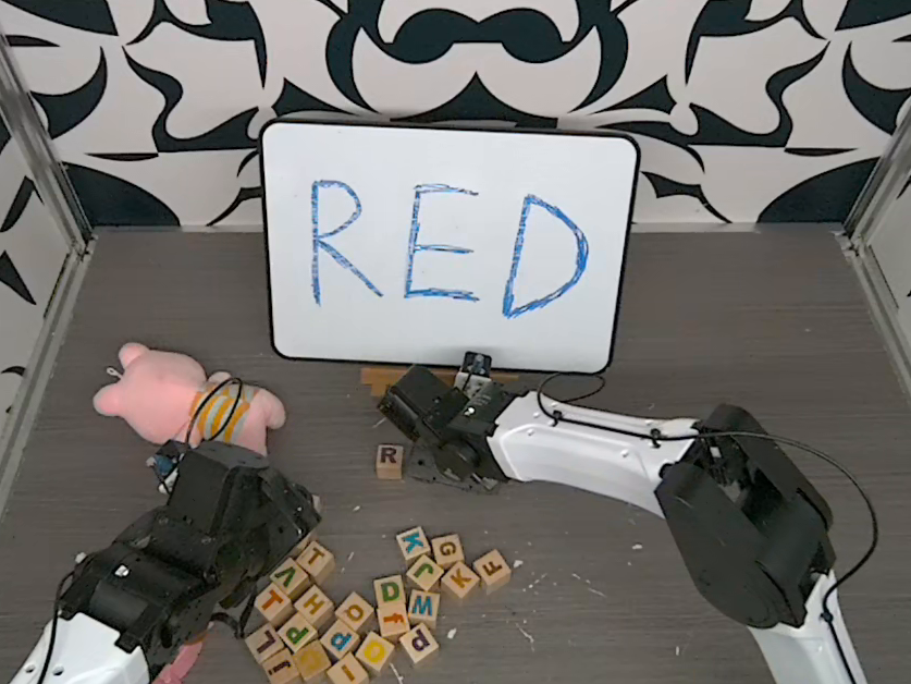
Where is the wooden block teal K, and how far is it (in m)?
(413, 541), 0.898 m
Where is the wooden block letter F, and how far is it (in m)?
(492, 568), 0.878 m
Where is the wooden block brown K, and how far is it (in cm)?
(460, 578), 87.2 cm
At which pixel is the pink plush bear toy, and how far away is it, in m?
(158, 389), 0.957 m
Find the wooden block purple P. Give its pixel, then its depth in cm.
(418, 643), 83.0 cm
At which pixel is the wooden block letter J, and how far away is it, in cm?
(423, 573), 87.7 cm
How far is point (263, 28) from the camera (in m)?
1.022
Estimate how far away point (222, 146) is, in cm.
113.6
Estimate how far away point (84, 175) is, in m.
1.194
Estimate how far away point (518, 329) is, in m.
0.985
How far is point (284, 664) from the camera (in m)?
0.818
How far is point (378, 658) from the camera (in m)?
0.821
